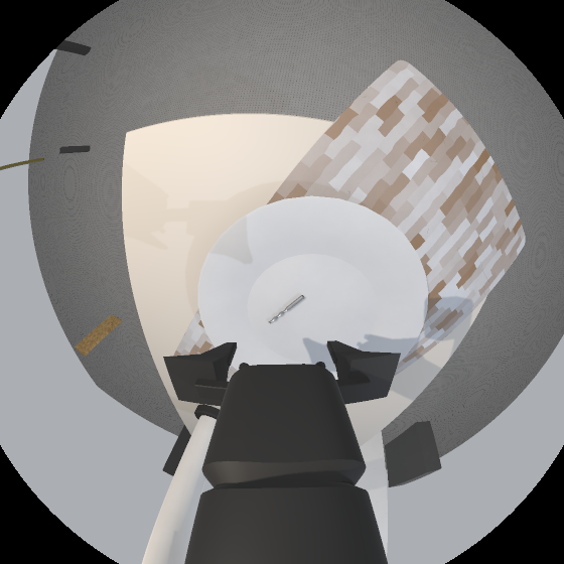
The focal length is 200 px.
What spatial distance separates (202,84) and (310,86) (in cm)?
58.2

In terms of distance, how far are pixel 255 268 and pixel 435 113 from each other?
0.247 metres

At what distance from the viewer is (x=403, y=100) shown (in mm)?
108

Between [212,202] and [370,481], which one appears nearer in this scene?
[212,202]

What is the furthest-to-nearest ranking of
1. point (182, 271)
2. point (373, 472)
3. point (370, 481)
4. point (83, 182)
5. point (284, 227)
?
1. point (83, 182)
2. point (373, 472)
3. point (370, 481)
4. point (182, 271)
5. point (284, 227)

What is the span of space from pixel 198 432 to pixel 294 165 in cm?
47.1

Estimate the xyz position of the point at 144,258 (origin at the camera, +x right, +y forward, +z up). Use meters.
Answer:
(-0.182, 0.224, 0.031)

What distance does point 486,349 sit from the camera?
107.4cm

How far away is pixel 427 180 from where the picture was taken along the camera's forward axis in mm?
139

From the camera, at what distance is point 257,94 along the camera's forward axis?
2.234 ft

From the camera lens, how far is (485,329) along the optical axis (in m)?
1.000

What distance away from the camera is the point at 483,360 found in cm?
112.3

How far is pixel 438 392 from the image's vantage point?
134.9 cm

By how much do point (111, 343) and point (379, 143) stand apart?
2.965m

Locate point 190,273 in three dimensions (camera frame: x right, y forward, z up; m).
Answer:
(-0.107, 0.222, 0.010)

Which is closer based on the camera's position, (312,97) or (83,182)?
(312,97)

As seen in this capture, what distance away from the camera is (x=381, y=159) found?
0.463ft
